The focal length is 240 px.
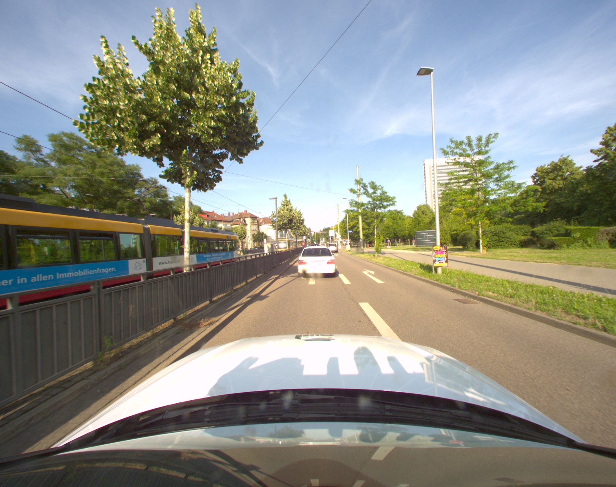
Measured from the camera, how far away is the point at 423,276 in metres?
9.87

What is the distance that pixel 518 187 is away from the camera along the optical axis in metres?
15.9

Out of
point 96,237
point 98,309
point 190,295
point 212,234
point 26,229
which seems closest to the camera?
point 98,309

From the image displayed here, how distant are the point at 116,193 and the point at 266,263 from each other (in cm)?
2774

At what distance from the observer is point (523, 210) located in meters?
15.7

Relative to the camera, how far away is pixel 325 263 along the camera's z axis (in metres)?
10.1

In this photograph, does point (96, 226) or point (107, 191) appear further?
point (107, 191)

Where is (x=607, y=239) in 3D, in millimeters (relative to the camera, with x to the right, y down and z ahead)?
(22087, -264, 17179)

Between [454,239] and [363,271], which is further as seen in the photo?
[454,239]

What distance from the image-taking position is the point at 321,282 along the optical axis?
977 centimetres

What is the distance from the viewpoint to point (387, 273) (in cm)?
1190

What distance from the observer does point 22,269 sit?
279 inches

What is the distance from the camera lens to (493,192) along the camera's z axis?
15.9 metres

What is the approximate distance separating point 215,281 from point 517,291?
757cm

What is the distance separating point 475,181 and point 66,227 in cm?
2435

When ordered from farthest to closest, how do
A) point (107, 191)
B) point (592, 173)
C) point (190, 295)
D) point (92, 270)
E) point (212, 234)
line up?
point (592, 173), point (107, 191), point (212, 234), point (92, 270), point (190, 295)

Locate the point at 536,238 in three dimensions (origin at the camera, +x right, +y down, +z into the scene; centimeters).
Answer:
(2208, -51, 2259)

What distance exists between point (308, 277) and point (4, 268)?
31.3ft

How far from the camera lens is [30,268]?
725cm

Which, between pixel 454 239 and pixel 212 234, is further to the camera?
pixel 454 239

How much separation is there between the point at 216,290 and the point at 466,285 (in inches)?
290

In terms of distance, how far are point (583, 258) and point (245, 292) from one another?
15.4 m

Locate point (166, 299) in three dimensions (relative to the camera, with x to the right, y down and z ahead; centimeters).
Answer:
(-234, 92, 399)
